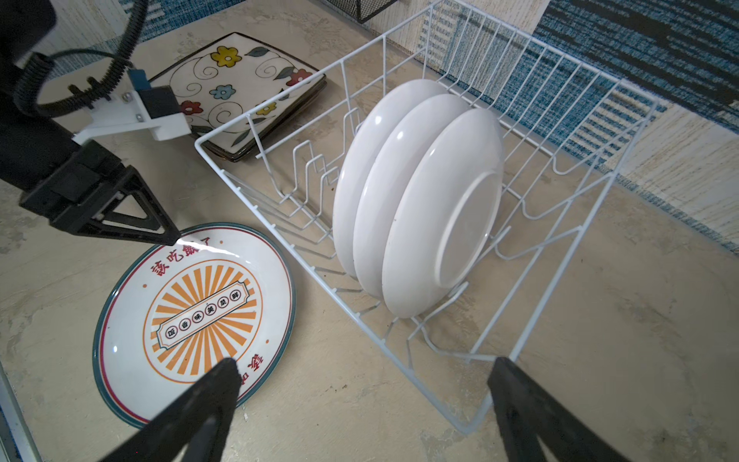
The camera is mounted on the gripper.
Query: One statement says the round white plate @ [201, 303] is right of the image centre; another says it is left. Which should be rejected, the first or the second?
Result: The first
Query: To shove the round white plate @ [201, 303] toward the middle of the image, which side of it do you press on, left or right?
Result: Left
